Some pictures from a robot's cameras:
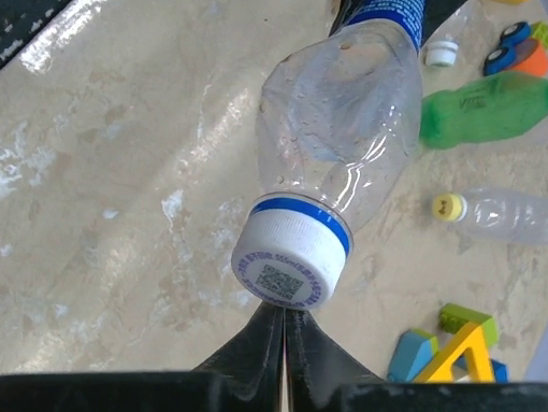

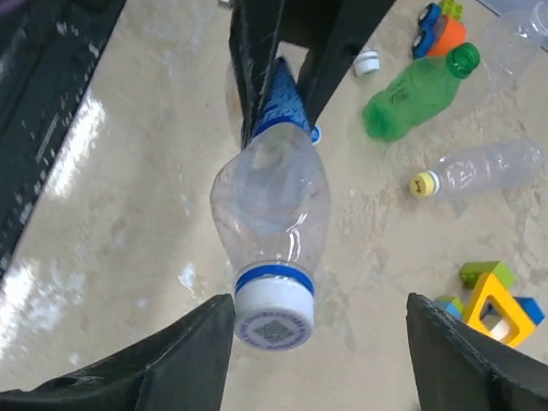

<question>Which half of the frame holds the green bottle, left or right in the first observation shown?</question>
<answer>right</answer>
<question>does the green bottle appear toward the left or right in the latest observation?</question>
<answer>right</answer>
